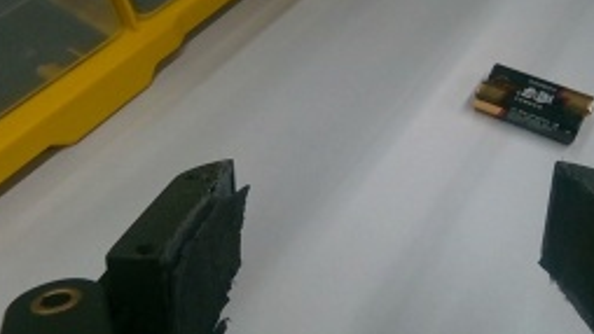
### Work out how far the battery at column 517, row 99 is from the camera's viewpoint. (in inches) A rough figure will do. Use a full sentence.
In camera coordinates, the battery at column 517, row 99 has a depth of 9 inches.

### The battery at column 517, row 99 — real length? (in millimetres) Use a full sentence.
In real life, the battery at column 517, row 99 is about 49 millimetres long.

